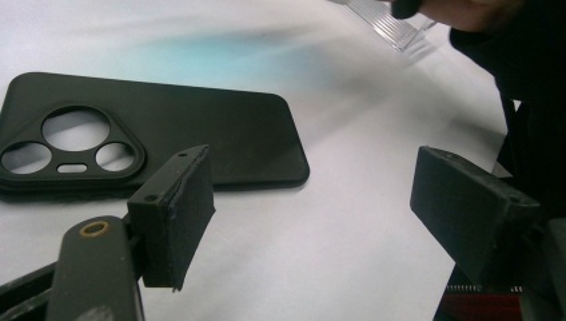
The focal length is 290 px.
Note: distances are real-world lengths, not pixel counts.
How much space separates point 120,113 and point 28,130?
0.137 feet

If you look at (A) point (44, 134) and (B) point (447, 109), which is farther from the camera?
(B) point (447, 109)

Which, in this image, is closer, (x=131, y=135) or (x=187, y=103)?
(x=131, y=135)

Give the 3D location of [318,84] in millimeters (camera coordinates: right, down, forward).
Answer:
(32, -70, 266)

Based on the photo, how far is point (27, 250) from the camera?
12.3 centimetres

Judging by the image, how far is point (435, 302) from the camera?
184mm

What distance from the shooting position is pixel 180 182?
7.3 centimetres

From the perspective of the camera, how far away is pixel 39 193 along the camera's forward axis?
0.130 meters

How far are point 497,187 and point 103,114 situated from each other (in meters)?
0.180

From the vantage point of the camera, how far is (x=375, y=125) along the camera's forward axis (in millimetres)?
265

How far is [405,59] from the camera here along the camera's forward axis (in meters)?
0.360

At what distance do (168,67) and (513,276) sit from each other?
0.726ft

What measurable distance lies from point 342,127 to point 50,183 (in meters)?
0.198

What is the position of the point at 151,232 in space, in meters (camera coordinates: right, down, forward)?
(-0.029, 0.016, 0.064)

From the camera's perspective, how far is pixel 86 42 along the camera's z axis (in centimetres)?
19.7

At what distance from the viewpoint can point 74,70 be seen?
18.1cm

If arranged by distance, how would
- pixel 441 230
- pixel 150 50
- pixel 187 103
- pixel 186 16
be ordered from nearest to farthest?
pixel 441 230 → pixel 187 103 → pixel 150 50 → pixel 186 16

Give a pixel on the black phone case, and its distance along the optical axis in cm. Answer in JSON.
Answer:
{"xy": [167, 134], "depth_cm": 16.8}
